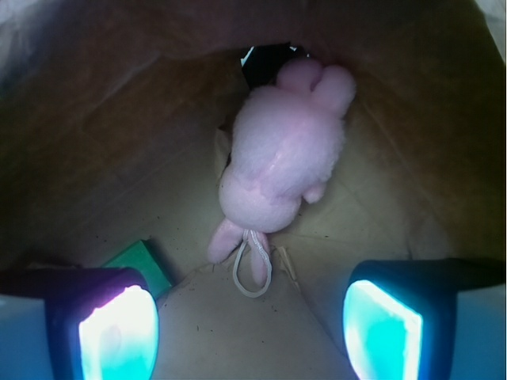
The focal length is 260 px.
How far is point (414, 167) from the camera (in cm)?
11.7
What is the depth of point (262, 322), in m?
0.14
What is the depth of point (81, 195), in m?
0.14
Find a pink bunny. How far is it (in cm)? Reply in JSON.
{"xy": [287, 134], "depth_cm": 9.4}
